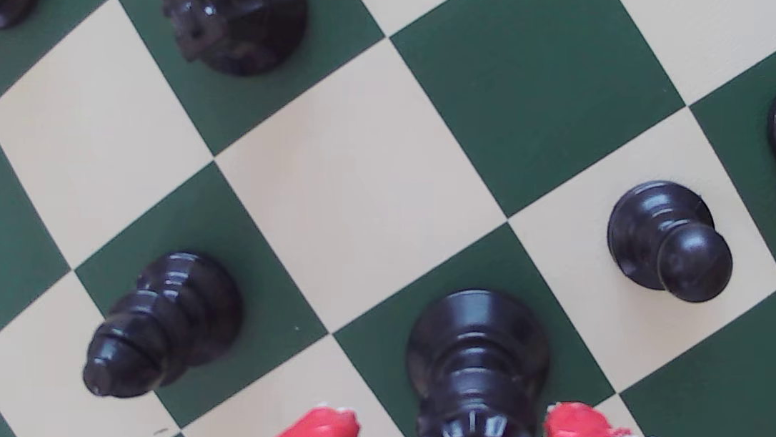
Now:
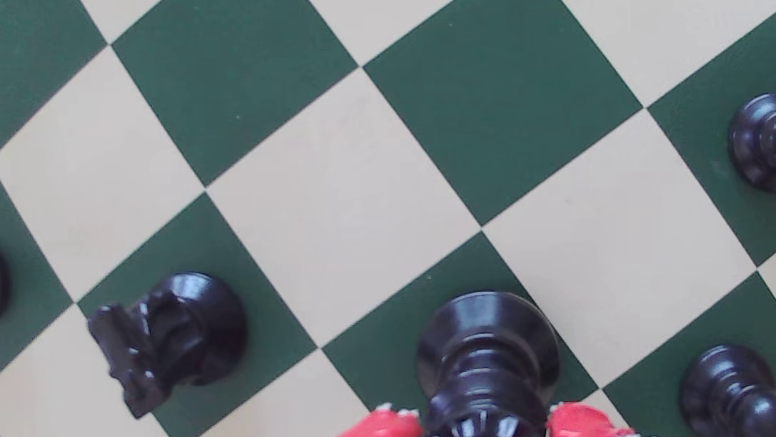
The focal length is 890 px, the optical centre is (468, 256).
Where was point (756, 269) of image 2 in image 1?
out of view
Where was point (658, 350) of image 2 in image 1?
[742, 75]
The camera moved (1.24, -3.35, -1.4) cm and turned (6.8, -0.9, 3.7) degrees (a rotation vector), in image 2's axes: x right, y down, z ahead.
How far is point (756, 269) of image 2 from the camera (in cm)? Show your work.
Same point in image 1: out of view, so can't triangulate
Estimated depth ≈ 15.4 cm
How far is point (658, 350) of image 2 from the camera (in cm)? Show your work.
Same point in image 1: (742, 75)
Lens distortion: too large to triangulate
Estimated depth ≈ 15.5 cm
